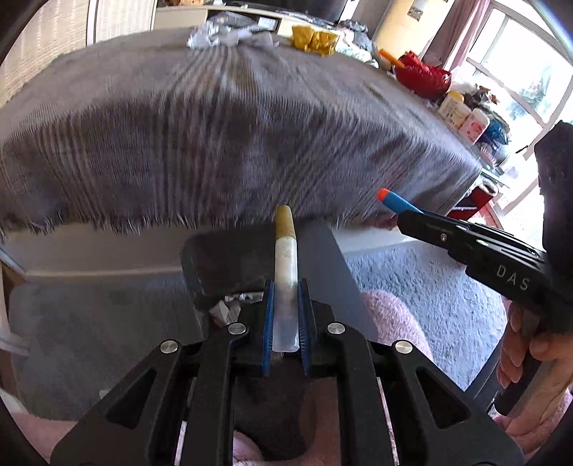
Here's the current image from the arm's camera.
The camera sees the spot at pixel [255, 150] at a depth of 17.7cm.
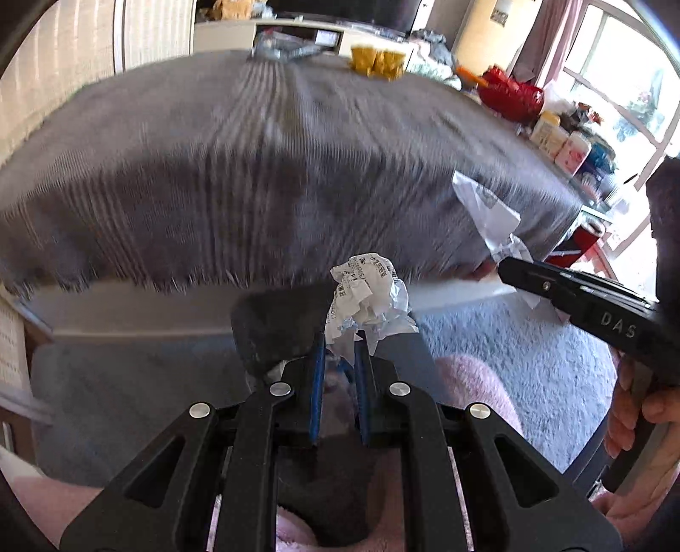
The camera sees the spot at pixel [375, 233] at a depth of 24.4cm.
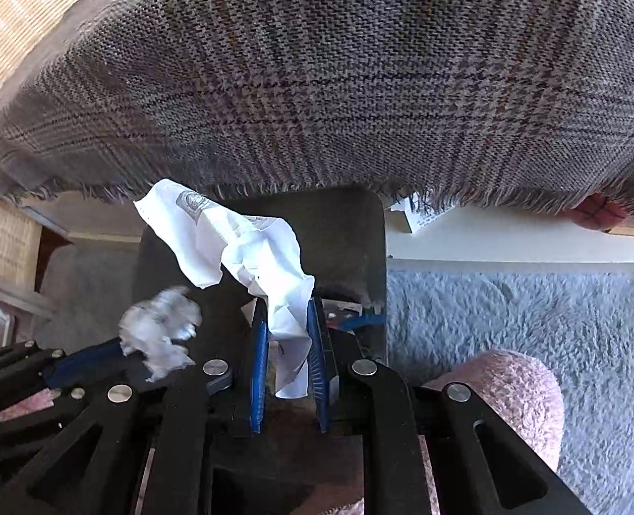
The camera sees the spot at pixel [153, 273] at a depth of 21.8cm.
